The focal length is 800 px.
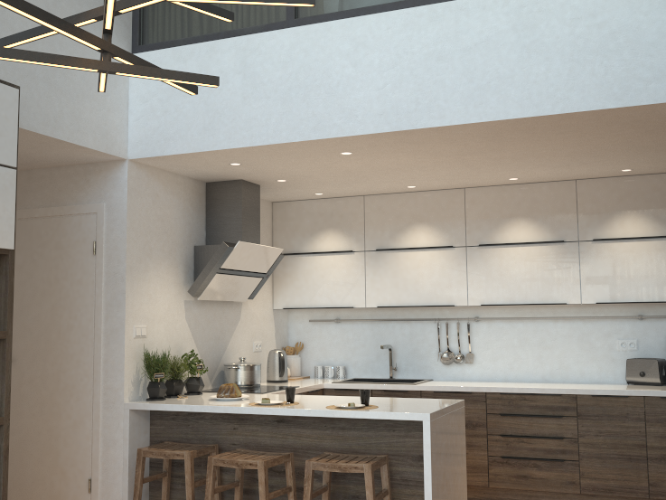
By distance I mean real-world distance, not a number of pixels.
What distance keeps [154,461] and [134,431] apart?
0.27 m

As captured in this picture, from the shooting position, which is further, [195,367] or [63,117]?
[195,367]

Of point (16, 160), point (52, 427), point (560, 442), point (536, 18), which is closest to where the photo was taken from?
point (16, 160)

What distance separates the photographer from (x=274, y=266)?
639 cm

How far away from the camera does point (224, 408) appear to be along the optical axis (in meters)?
4.76

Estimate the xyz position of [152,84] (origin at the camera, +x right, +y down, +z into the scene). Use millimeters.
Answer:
(-1167, -1068, 5149)

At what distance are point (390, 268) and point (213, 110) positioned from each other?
7.56ft

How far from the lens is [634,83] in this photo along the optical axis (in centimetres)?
402

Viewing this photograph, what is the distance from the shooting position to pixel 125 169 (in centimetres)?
518

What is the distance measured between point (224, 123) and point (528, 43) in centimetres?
186

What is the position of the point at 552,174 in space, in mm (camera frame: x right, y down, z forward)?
(1619, -554, 5913)

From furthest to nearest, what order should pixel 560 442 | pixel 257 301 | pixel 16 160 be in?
1. pixel 257 301
2. pixel 560 442
3. pixel 16 160

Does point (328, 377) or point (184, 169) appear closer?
point (184, 169)

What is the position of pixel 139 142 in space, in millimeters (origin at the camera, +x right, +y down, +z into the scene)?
(-1248, -694, 5150)

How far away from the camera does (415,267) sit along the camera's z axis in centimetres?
655

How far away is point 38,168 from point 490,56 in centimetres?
311

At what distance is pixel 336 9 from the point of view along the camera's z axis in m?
4.74

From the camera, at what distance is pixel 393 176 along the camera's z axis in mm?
5912

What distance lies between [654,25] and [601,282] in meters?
2.44

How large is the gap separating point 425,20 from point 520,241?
2345mm

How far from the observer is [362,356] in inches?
275

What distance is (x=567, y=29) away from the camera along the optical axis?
13.7 feet

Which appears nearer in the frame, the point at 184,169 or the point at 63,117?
the point at 63,117
